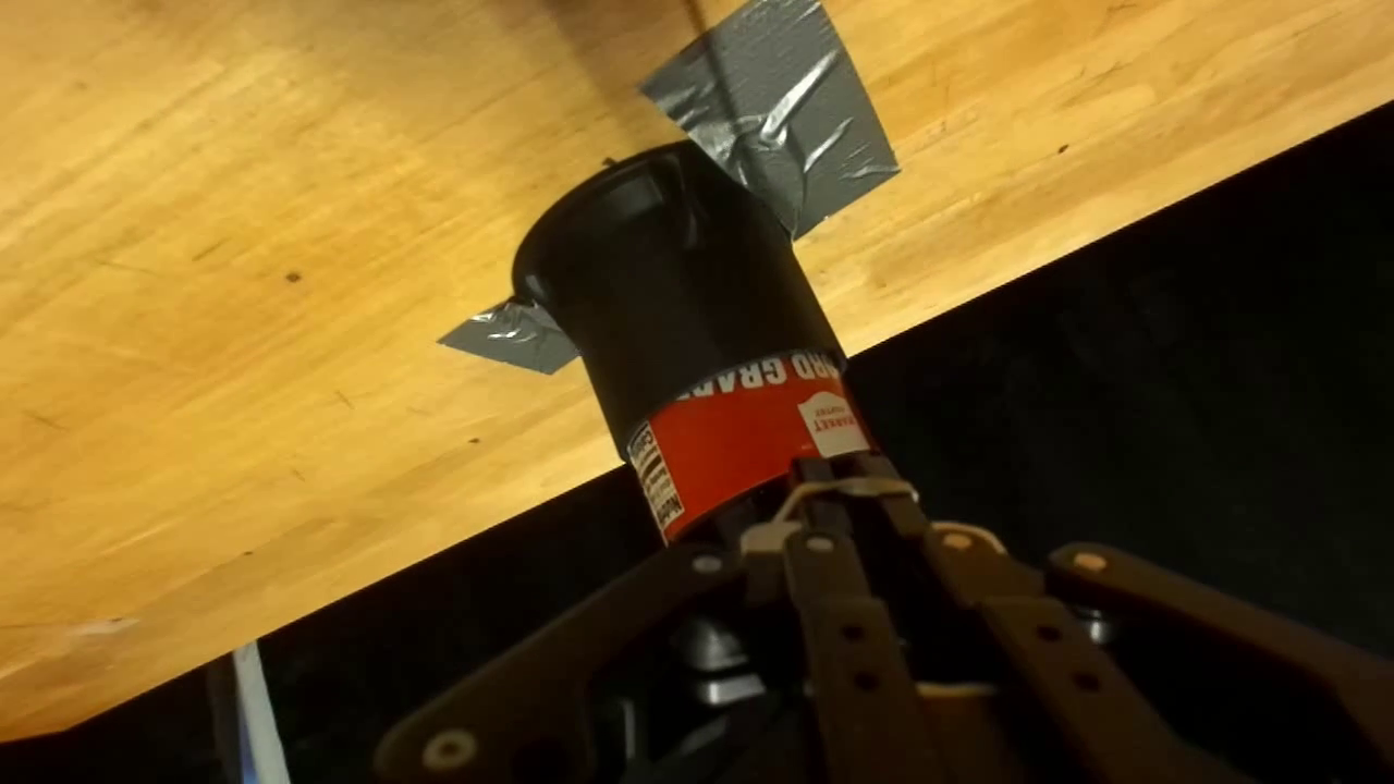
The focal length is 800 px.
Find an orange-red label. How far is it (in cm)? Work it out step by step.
Position in the image: (751, 435)
Edges: (641, 481), (844, 388)
Apparent size = sqrt((844 - 641)^2 + (481 - 388)^2) = 223 px
Actual size ≈ 6.9 cm
Depth = focal length * actual size / apparent size = 800 * 6.9 / 223 = 24.8 cm
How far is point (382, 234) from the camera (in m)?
0.221
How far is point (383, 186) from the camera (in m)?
0.203
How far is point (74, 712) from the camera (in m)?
0.585
